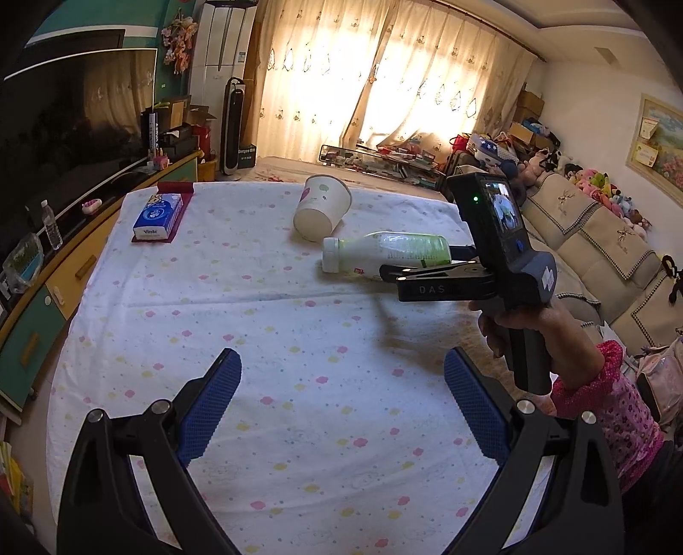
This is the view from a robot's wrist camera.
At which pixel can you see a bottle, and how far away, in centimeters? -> 384,254, 28 cm
